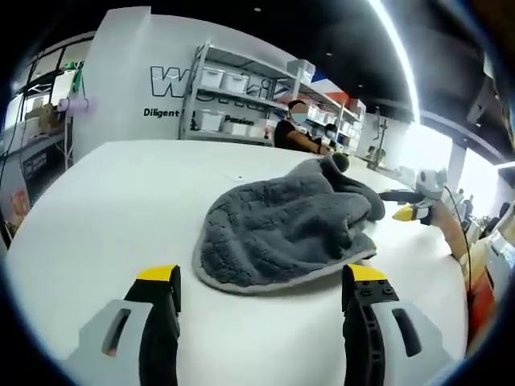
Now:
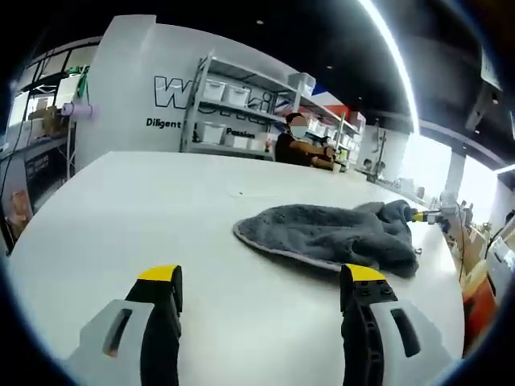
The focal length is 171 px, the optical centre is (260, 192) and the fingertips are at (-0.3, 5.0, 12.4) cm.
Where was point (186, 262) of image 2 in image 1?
[183, 254]
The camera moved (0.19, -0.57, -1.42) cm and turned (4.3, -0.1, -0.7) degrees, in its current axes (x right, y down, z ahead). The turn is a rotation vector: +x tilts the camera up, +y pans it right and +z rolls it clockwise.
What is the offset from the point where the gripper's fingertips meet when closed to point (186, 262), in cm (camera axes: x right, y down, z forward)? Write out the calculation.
Same point in image 1: (183, 254)
Lens distortion: too large to triangulate
Depth by eye ≈ 17.0 cm
Right of the camera ≈ -8.5 cm
Down from the camera ≈ 7.9 cm
Offset = (right, down, depth) - fingertips = (-8.5, 7.9, 17.0) - (-0.3, 5.0, 12.4) = (-8.2, 2.9, 4.6) cm
Is that point where the fingertips would close? no
